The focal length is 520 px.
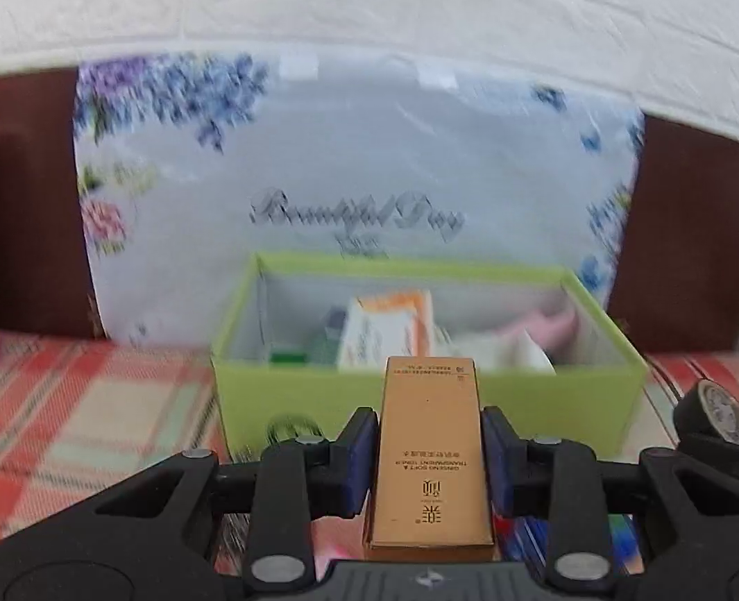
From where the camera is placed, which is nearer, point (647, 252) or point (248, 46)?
point (248, 46)

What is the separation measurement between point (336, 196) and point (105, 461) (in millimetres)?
268

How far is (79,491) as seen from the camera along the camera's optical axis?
0.947ft

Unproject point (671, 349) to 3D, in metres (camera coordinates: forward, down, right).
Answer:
(0.491, 0.055, 0.326)

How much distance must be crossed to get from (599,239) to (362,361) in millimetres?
251

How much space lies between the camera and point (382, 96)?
373 mm

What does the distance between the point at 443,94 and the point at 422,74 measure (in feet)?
0.075

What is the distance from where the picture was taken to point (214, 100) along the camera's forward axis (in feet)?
1.198

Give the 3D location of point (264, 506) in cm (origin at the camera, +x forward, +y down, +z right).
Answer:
(7.8, 3.3, -1.8)

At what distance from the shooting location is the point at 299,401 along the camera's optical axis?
298 millimetres

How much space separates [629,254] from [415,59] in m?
0.266

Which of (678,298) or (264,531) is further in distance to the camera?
(678,298)

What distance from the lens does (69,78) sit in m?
0.352

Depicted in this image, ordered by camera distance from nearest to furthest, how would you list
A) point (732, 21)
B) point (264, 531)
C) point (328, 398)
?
point (264, 531) < point (328, 398) < point (732, 21)

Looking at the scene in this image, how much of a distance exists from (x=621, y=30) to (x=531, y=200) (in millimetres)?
180

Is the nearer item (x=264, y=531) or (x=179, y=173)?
(x=264, y=531)

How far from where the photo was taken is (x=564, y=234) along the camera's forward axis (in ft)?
1.404

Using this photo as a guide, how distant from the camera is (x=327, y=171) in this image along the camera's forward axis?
1.299 ft

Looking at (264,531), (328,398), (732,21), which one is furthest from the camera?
(732,21)

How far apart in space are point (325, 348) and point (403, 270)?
9.5cm

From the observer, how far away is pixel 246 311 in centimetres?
37.3

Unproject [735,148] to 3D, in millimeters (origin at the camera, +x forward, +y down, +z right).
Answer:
(397, -151, 355)

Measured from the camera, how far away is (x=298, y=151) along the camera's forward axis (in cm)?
38.8
